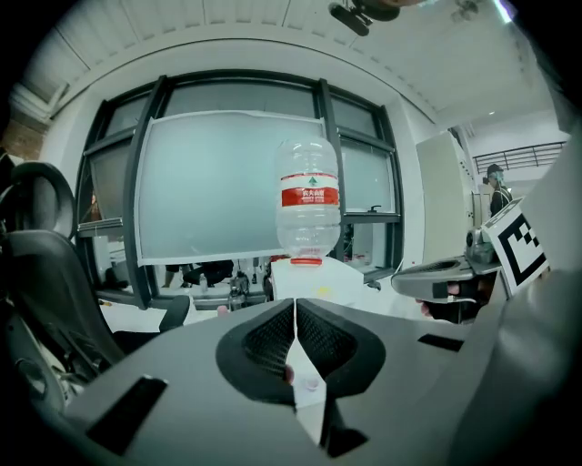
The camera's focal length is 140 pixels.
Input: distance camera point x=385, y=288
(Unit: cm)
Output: approximately 112.7 cm
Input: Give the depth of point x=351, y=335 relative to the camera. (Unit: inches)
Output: approximately 2.2 in
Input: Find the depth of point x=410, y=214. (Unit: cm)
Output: approximately 121.4 cm
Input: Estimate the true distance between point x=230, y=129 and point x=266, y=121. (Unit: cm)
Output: approximately 30.4 cm
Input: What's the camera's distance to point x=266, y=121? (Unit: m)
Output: approximately 0.946 m
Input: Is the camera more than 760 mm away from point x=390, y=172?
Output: yes
